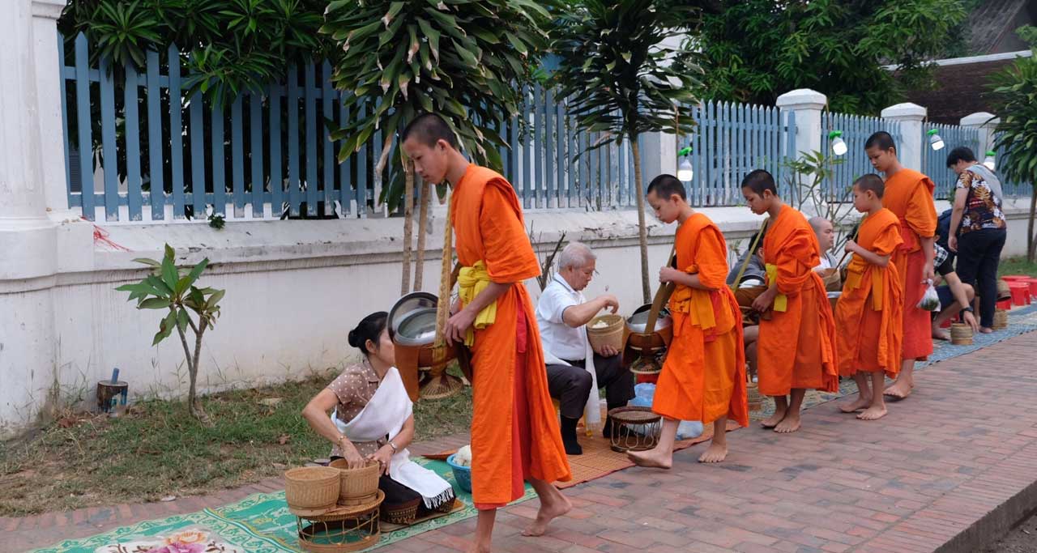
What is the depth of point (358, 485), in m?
3.848
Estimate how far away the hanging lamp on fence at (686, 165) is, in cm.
860.2
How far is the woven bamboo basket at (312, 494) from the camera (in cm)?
371.7
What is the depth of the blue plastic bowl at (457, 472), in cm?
460.5
